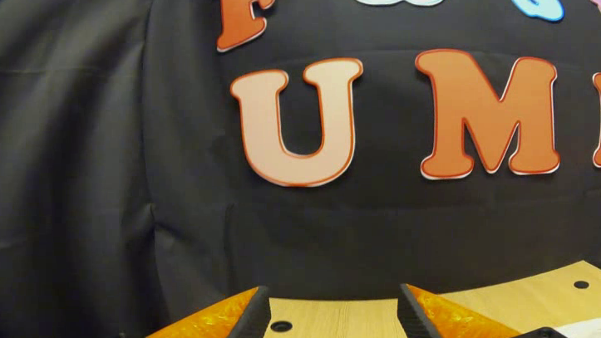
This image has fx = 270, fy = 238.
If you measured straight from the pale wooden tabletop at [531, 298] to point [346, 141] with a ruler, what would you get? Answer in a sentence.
They're about 64.6 centimetres apart.
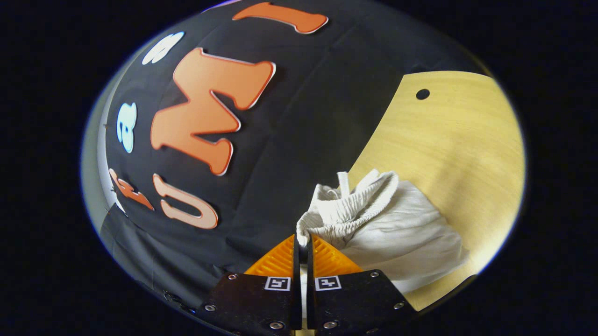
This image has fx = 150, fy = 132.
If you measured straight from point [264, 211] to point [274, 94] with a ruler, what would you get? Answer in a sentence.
They're about 48.3 centimetres apart.
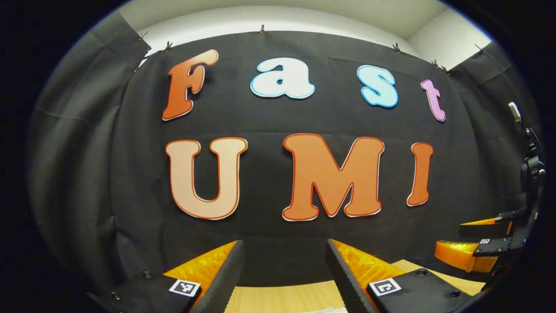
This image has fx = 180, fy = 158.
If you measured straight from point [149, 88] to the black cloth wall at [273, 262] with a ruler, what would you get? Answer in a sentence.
They're about 86.7 centimetres apart.
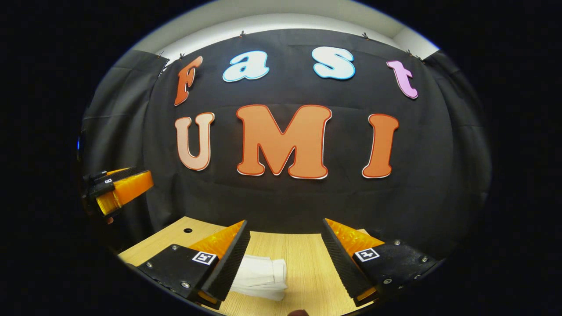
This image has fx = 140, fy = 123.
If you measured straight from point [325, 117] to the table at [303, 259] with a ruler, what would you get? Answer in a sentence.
They're about 65.4 centimetres apart.
